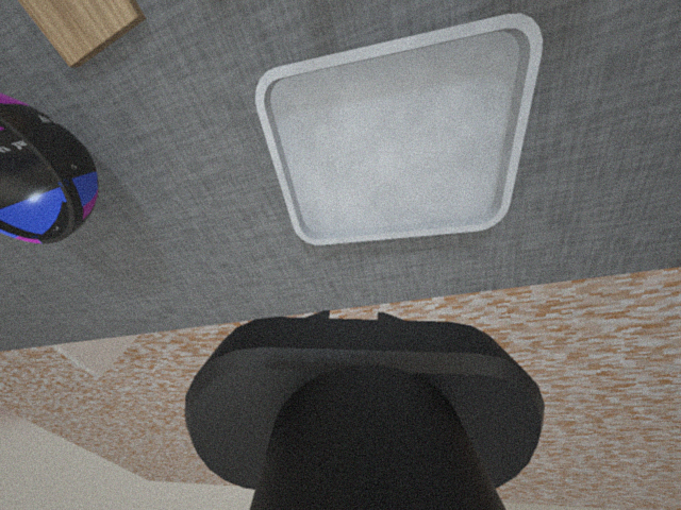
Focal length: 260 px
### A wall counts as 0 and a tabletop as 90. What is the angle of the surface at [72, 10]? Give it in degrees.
90°.

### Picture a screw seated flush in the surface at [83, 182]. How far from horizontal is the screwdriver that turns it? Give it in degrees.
18°.

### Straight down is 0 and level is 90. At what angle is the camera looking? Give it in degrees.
36°.

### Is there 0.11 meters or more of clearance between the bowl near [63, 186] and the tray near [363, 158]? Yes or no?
Yes.

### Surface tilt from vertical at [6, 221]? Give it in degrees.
9°.

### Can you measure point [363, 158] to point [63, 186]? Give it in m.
0.27 meters.

